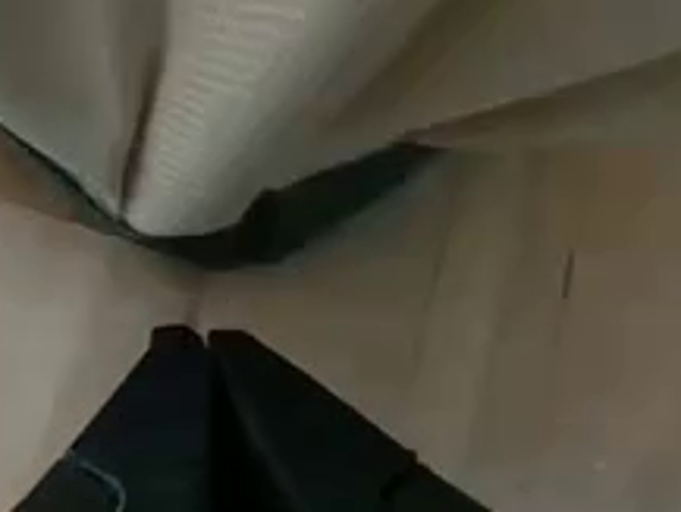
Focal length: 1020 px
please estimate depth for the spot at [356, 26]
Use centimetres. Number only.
7.8
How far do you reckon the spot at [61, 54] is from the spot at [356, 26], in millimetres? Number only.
31
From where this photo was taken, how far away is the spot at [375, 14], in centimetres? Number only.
7.7
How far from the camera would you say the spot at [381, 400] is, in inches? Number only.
4.4
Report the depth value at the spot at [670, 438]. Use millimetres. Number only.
120
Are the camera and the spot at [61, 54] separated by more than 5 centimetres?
Yes
